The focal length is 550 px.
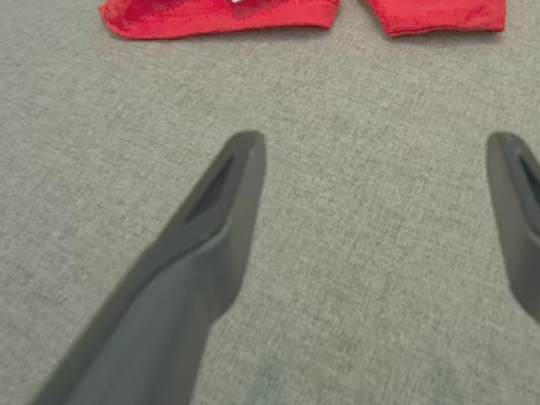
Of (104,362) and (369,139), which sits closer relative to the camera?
(104,362)

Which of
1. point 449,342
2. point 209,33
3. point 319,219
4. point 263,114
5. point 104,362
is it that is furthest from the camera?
point 209,33

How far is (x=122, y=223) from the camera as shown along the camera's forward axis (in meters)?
0.19

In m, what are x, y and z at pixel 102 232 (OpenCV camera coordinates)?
(-0.051, 0.009, 0.185)

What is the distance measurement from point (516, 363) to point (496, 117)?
88mm

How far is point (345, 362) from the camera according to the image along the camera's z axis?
0.510 feet

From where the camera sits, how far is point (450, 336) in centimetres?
15.4

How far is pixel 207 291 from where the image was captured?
8.2 cm

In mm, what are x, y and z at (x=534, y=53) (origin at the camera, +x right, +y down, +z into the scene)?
(110, -61, 210)

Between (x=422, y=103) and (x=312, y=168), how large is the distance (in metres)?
0.05

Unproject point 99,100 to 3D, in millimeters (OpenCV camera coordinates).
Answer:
(-63, -39, 216)

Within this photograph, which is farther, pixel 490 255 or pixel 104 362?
pixel 490 255

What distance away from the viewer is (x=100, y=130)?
208 mm

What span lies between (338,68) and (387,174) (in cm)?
5.4

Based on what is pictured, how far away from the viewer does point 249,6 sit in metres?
0.23

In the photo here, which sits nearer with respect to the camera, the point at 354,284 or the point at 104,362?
the point at 104,362

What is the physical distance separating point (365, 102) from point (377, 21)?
0.05 meters

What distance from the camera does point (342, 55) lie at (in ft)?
0.71

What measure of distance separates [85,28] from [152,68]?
4.4 cm

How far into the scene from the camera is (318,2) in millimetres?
223

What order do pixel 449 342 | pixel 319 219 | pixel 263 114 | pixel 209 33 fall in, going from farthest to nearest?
pixel 209 33 > pixel 263 114 > pixel 319 219 > pixel 449 342

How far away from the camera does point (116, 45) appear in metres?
0.23

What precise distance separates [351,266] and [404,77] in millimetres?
83
